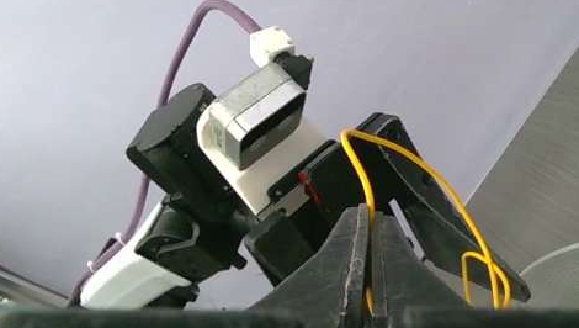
How far apart, point to point, are pixel <136, 27> and pixel <206, 262> in mm? -> 467
Find the depth of pixel <206, 262>. In mm, please. -> 394
What distance separates pixel <58, 282> from pixel <570, 168> in mm? -> 738
